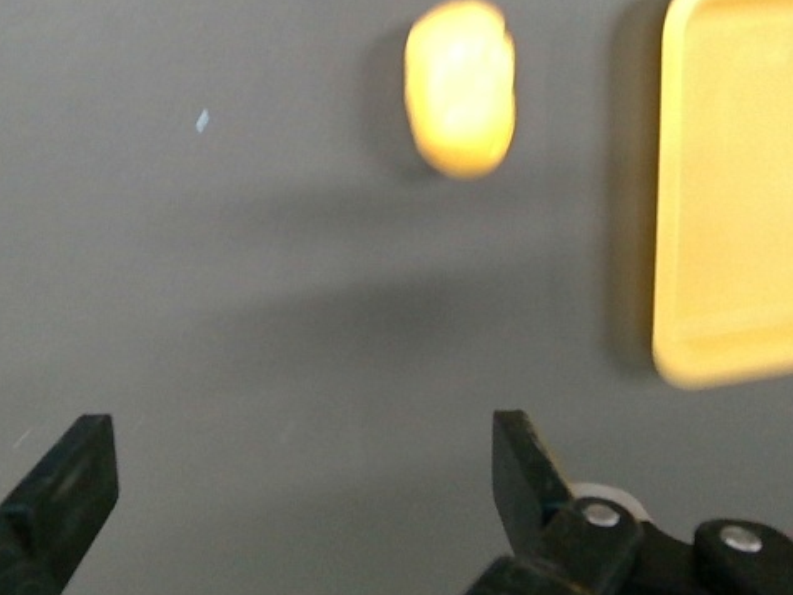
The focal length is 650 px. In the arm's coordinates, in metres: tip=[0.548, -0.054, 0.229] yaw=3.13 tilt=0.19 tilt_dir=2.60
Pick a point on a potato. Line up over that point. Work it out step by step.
Potato: pixel (460, 87)
Going straight down, the gripper lands at: (266, 246)
Offset right in the image ≈ 0.104 m
Offset up in the image ≈ 0.091 m
Image right, in the arm's axes = (cos(yaw), sin(yaw)) = (cos(3.13), sin(3.13)) = (-1.000, 0.012)
Image up, in the arm's axes = (-sin(yaw), cos(yaw)) = (-0.012, -1.000)
Move = offset right * image right + offset up * image up = 0.104 * (-1.000, 0.012) + 0.091 * (-0.012, -1.000) = (-0.105, -0.090) m
New position = tip + move = (0.548, -0.054) + (-0.105, -0.090) = (0.443, -0.144) m
Distance to move = sqrt((-0.105)^2 + (-0.090)^2) = 0.138 m
Lined up to begin with (within 0.02 m)? 0.138 >= 0.02, so no
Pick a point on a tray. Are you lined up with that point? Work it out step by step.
Tray: pixel (692, 189)
Going straight down, the gripper lands at: (266, 246)
Offset right in the image ≈ 0.280 m
Offset up in the image ≈ 0.023 m
Image right, in the arm's axes = (cos(yaw), sin(yaw)) = (cos(3.13), sin(3.13)) = (-1.000, 0.012)
Image up, in the arm's axes = (-sin(yaw), cos(yaw)) = (-0.012, -1.000)
Move = offset right * image right + offset up * image up = 0.280 * (-1.000, 0.012) + 0.023 * (-0.012, -1.000) = (-0.280, -0.020) m
New position = tip + move = (0.548, -0.054) + (-0.280, -0.020) = (0.268, -0.074) m
Distance to move = sqrt((-0.280)^2 + (-0.020)^2) = 0.281 m
Lined up (within 0.02 m)? 0.281 >= 0.02, so no
